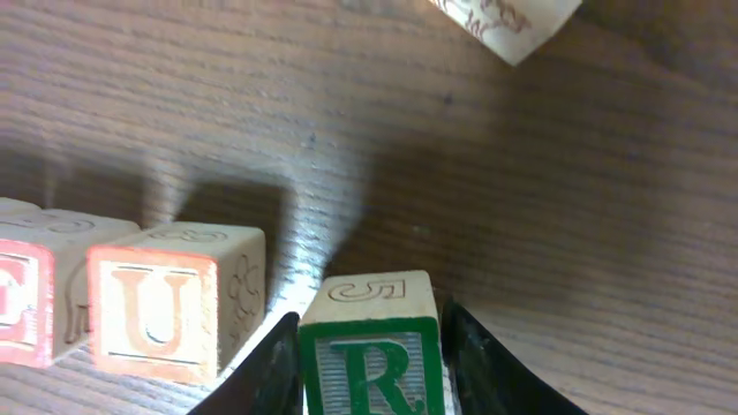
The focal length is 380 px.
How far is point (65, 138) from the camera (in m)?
0.111
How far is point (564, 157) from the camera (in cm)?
9.8
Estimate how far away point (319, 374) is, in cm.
7.7
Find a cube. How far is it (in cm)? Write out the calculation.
Position in the image: (370, 339)
Edges: (300, 352), (439, 341)
Span in the image = √((439 − 300)² + (352 − 341)²) = 139 px
Physical span ≈ 2.9 cm
Depth = focal length × physical span / span in the image = 380 × 2.9 / 139 = 7.9 cm
